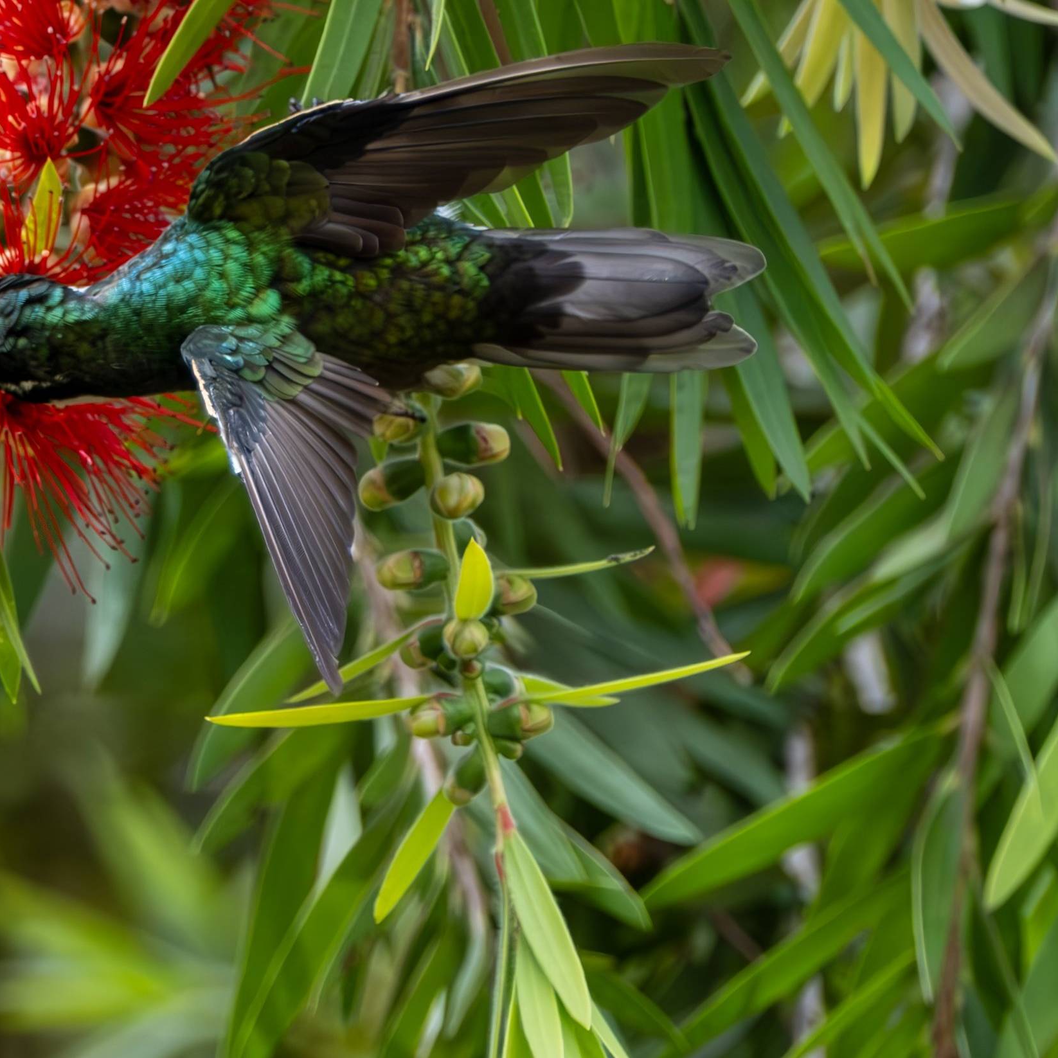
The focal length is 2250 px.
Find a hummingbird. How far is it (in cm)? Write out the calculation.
Pixel: (374, 287)
Opposite edges: (20, 398), (722, 64)
Span in the image = √((722 − 20)² + (398 − 64)²) = 777 px
Physical span ≈ 8.9 cm
Depth = focal length × physical span ÷ span in the image = 2250 × 8.9 ÷ 777 = 25.8 cm
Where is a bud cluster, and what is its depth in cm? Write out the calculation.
Pixel: (436, 569)
Opposite edges: (422, 381), (479, 792)
Span in the image = √((479 − 422)² + (792 − 381)²) = 415 px
Physical span ≈ 4.9 cm
Depth = focal length × physical span ÷ span in the image = 2250 × 4.9 ÷ 415 = 26.6 cm
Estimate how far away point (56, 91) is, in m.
0.270
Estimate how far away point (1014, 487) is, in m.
0.393
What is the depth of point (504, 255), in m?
0.264
